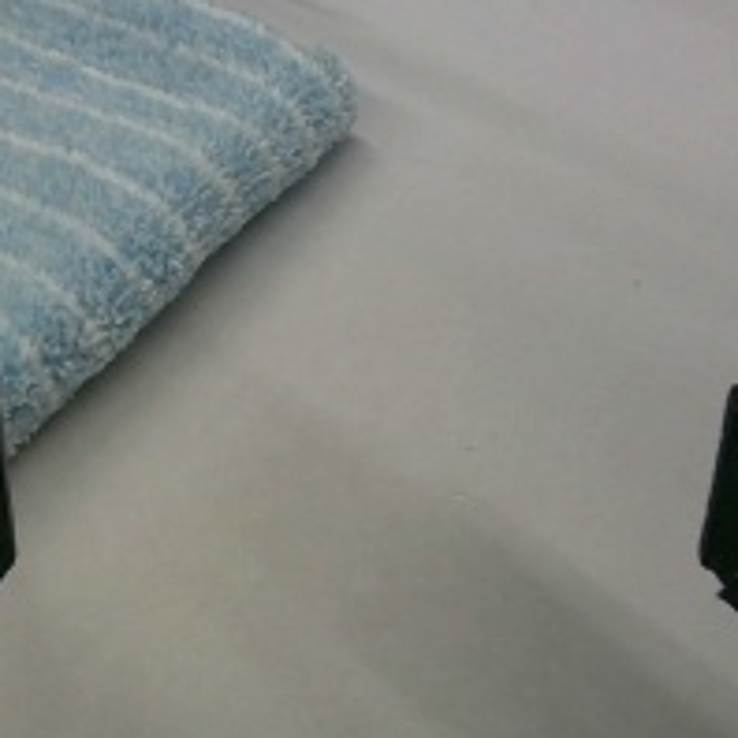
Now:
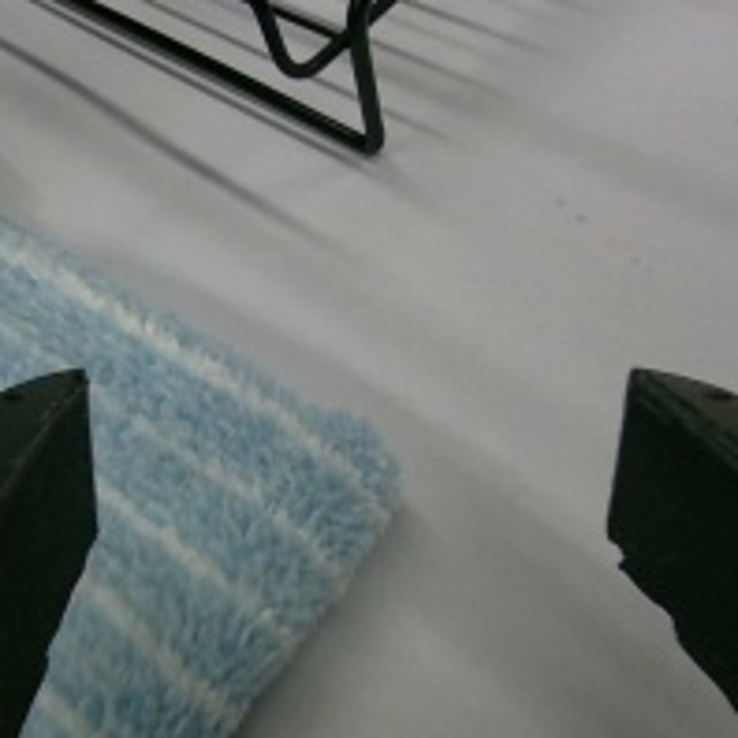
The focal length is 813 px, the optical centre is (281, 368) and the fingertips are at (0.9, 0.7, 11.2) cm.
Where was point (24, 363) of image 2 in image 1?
[87, 27]
